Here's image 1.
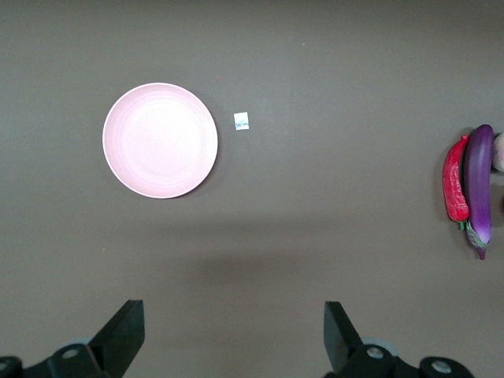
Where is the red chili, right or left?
Right.
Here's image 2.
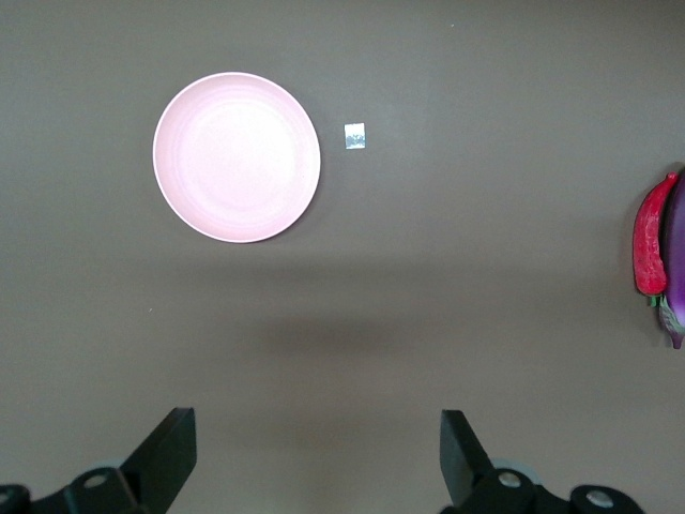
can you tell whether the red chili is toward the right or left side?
Right.
